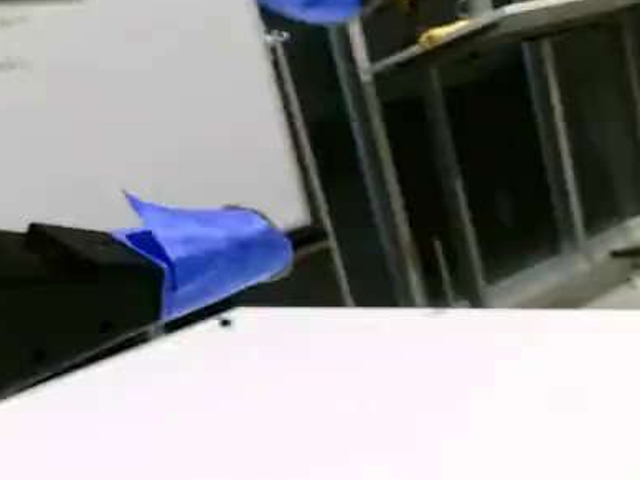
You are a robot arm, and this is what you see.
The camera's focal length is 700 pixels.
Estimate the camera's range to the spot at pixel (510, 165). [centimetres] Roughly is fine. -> about 208 cm
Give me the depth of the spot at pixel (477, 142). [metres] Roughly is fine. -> about 2.02 m
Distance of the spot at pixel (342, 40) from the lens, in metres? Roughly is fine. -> about 1.79 m
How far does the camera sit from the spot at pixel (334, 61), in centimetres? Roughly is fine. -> about 180 cm
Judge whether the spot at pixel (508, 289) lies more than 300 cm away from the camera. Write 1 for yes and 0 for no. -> 0
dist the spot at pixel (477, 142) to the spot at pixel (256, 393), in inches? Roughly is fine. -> about 67 in
